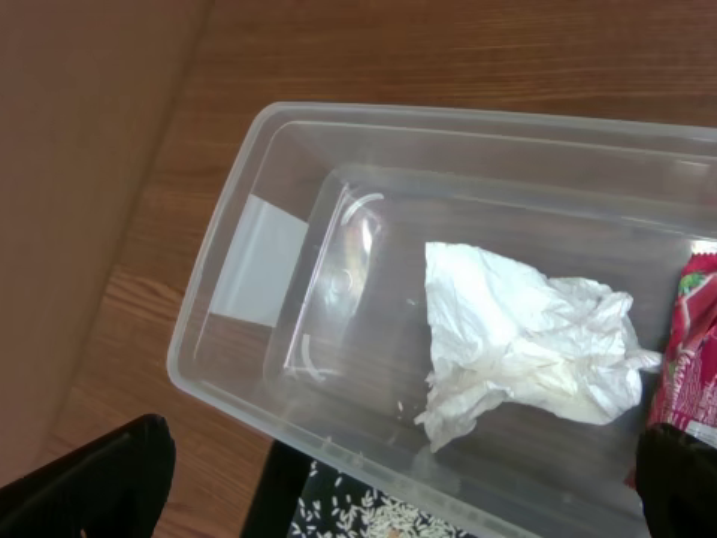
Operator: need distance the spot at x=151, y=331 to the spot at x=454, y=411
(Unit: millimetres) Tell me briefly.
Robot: 327mm or so.
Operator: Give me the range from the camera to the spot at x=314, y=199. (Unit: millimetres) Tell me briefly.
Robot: Around 377mm.
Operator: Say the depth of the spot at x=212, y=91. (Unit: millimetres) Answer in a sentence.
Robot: That's 528mm.
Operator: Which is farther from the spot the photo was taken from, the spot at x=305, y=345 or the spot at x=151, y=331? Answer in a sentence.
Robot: I'd go with the spot at x=151, y=331.
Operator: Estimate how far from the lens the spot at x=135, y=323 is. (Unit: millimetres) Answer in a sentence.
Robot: It's roughly 494mm from the lens.
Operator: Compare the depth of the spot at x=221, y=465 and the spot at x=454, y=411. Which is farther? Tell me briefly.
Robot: the spot at x=221, y=465
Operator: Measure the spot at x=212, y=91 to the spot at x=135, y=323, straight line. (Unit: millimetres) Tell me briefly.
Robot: Estimated: 250mm.
